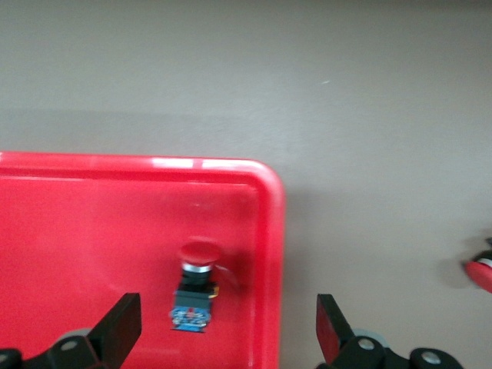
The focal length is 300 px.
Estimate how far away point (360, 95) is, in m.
0.296
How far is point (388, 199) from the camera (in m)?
0.304
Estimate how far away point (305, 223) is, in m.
0.302
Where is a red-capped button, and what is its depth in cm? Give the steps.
Position in the image: (198, 254)
Endpoints: (179, 254), (220, 254)
Span in pixels = 220 - 179 = 41 px
Real span: about 4.0 cm
Distance from the camera = focal length * real span / span in pixels = 300 * 4.0 / 41 = 29.3 cm
